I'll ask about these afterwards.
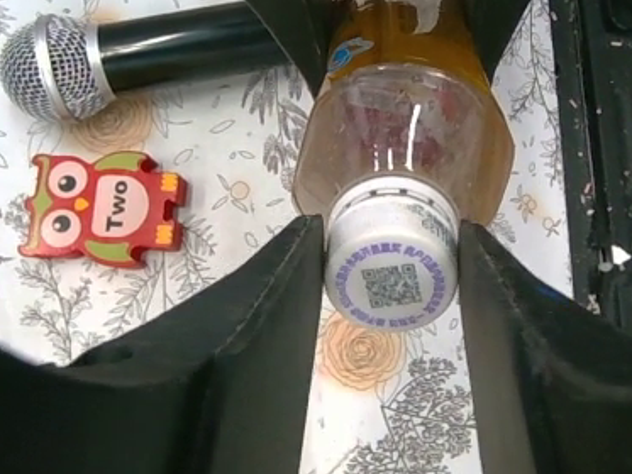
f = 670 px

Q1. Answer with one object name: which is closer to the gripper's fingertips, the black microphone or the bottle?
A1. the bottle

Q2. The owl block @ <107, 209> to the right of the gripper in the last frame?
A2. no

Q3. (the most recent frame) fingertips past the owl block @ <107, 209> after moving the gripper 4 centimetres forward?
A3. no

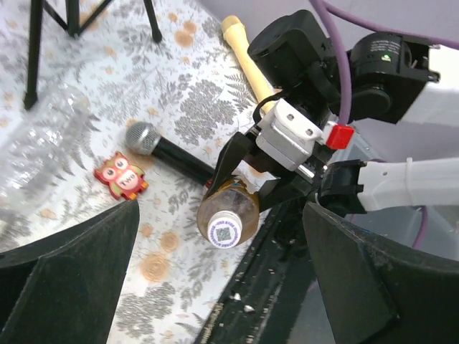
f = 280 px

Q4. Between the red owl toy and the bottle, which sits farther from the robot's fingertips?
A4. the red owl toy

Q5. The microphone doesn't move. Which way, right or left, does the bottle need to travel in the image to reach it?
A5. left

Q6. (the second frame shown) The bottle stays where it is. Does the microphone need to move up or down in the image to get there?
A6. down

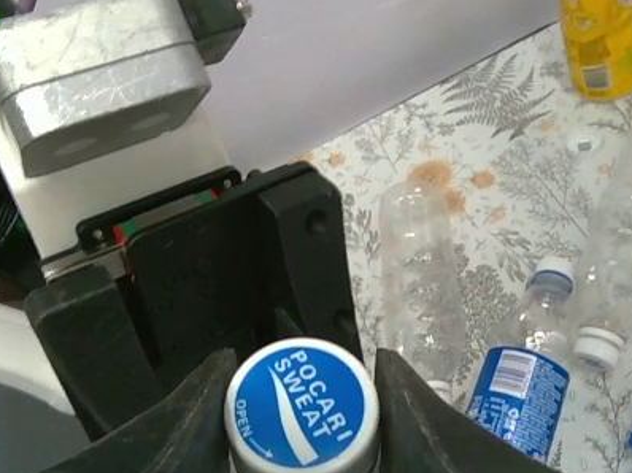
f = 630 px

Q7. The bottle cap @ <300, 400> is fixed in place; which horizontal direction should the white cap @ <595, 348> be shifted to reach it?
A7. left

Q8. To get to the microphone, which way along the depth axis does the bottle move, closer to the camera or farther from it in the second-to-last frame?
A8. farther

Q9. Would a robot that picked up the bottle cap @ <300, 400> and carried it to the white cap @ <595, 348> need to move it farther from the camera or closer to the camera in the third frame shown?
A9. farther

